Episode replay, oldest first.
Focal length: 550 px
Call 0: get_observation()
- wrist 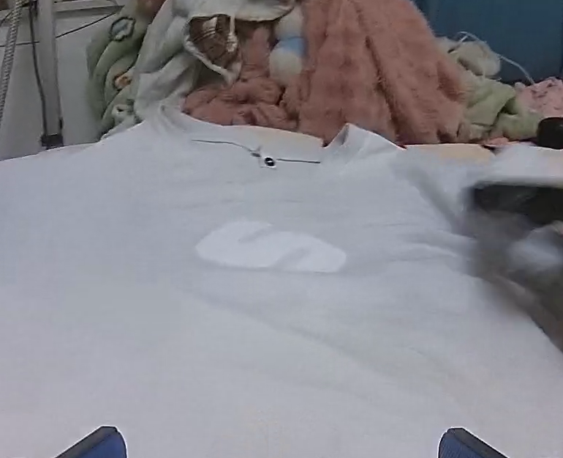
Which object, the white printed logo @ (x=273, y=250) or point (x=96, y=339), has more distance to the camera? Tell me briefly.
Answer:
the white printed logo @ (x=273, y=250)
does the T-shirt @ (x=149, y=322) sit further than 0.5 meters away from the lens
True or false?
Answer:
False
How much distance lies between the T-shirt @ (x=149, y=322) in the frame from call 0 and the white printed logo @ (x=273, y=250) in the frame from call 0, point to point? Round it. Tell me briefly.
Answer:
I get 0.11 meters.
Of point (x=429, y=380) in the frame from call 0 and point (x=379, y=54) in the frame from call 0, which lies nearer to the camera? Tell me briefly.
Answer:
It's point (x=429, y=380) in the frame from call 0.
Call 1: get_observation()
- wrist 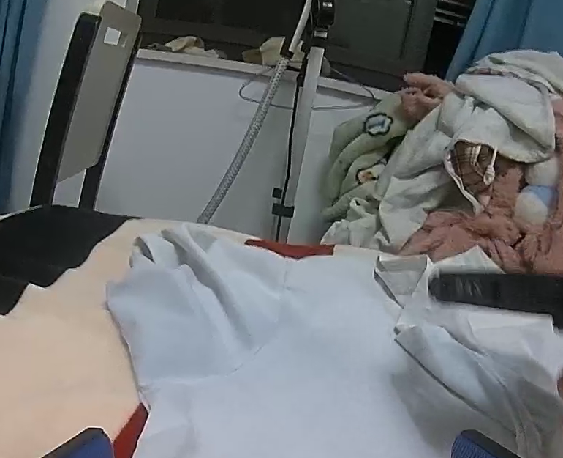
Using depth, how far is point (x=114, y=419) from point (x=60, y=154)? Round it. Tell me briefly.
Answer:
roughly 0.78 meters
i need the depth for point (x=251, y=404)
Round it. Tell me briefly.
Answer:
Maybe 0.31 meters.
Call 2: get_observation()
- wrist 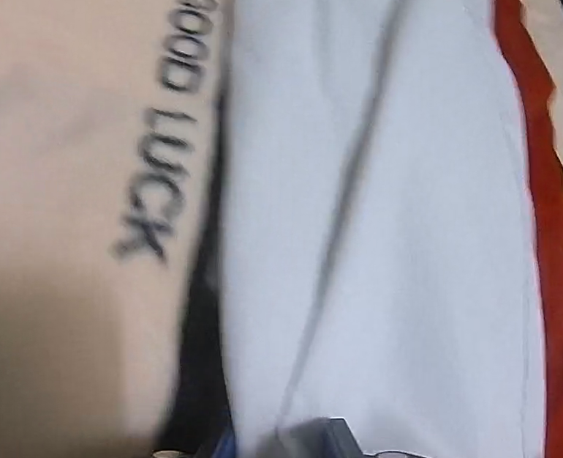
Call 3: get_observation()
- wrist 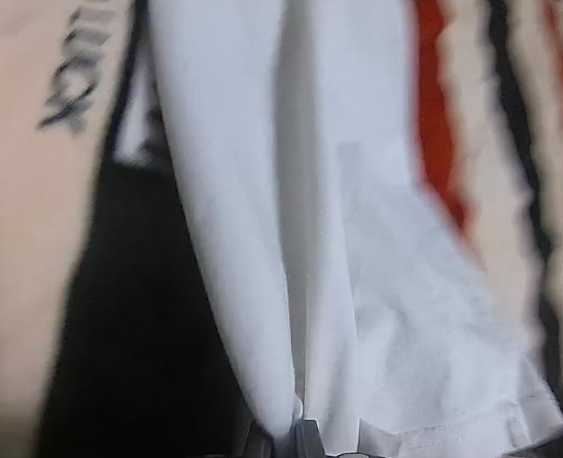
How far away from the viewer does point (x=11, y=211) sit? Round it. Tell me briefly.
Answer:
0.17 meters or so.
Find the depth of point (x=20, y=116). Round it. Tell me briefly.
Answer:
I'd estimate 0.18 meters.
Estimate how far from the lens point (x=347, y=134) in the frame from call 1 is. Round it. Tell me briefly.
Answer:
Point (x=347, y=134) in the frame from call 1 sits about 1.45 meters away.
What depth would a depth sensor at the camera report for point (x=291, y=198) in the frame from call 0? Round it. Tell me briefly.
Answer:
It's about 0.45 meters away.
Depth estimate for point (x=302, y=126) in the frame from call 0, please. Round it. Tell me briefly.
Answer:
The depth is 1.07 meters.
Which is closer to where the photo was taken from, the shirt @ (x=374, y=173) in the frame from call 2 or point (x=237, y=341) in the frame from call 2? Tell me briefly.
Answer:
Point (x=237, y=341) in the frame from call 2 is closer to the camera.
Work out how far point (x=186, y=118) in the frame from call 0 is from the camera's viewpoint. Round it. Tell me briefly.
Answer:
0.55 meters, roughly.
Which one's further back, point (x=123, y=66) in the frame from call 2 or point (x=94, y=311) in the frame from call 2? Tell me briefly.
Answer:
That's point (x=123, y=66) in the frame from call 2.
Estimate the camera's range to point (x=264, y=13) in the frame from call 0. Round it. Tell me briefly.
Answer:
I'd estimate 1.10 meters.
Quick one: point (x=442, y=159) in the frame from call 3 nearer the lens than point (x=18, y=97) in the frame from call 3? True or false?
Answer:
False
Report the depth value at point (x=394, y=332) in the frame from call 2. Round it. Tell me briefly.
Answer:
Depth: 0.18 meters.
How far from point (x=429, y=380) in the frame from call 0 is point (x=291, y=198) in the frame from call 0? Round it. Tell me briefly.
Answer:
0.23 meters
